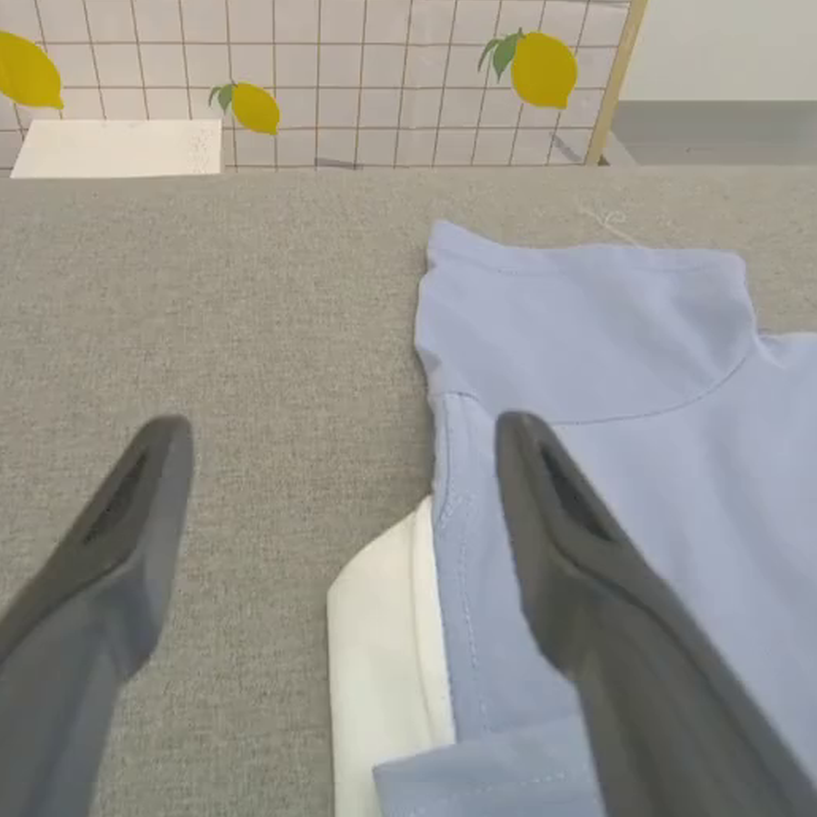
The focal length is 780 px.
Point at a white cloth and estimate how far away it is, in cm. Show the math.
Pixel: (387, 654)
Endpoints: (333, 745), (452, 742)
Apparent span = sqrt((452 - 333)^2 + (745 - 742)^2) = 119 px
Physical span: about 3.2 cm
Depth = focal length * physical span / apparent span = 780 * 3.2 / 119 = 21.0 cm
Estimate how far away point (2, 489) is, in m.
0.265
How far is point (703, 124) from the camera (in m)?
1.150
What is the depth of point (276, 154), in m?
0.925
